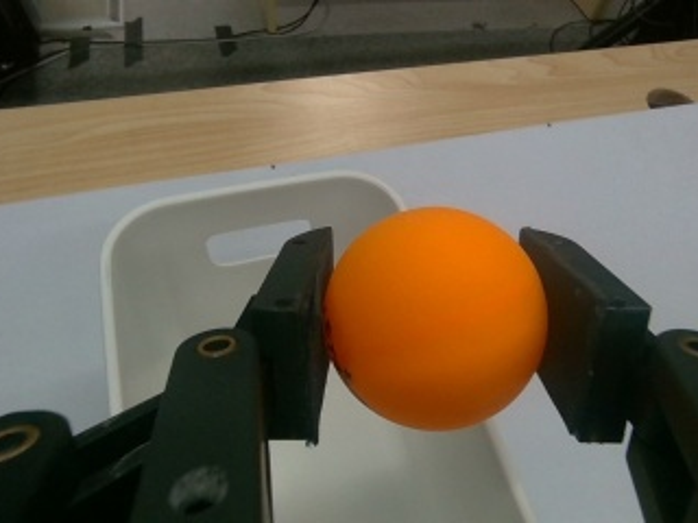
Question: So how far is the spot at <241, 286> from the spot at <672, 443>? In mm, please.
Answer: Around 170 mm

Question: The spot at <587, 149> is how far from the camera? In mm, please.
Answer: Around 330 mm

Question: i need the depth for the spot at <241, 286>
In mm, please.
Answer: Around 206 mm

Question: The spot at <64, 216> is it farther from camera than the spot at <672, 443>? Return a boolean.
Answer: True

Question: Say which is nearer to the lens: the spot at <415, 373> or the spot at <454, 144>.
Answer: The spot at <415, 373>

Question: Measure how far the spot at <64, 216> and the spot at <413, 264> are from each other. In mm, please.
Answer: Around 249 mm

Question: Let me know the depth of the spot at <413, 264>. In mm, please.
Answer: Around 82 mm

